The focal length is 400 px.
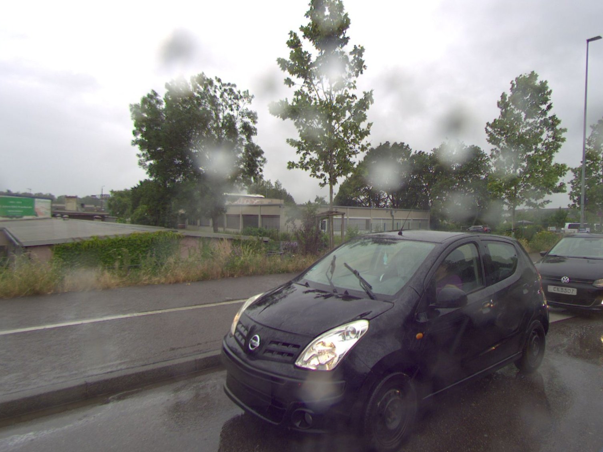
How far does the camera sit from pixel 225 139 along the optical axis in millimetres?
36828

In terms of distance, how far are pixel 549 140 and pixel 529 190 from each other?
115 inches

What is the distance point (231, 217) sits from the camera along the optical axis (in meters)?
57.4

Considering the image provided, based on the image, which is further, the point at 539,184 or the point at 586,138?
the point at 586,138

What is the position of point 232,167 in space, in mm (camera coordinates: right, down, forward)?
(-6603, -5410, 38505)

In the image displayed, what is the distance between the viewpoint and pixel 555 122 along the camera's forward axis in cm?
1890

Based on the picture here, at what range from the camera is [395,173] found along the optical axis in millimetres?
73609

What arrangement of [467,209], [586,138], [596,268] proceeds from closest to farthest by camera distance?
[596,268]
[586,138]
[467,209]

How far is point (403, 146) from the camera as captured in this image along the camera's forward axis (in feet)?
238

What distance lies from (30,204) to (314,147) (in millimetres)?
48113

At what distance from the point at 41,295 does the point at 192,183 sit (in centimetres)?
2572

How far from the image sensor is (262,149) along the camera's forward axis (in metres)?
37.3

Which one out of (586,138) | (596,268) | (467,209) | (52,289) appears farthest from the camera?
(467,209)

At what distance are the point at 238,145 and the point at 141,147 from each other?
833 centimetres

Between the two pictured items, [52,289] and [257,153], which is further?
[257,153]

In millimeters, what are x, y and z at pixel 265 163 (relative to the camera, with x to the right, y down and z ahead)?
(-3375, -5651, 37583)

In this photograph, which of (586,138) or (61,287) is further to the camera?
(586,138)

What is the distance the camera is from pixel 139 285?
7.73 metres

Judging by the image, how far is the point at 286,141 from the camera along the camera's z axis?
1322cm

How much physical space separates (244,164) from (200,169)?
5.74m

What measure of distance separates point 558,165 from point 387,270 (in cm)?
1939

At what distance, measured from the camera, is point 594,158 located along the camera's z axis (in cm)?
2746

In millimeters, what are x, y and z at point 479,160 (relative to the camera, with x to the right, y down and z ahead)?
(27992, -9925, 60907)
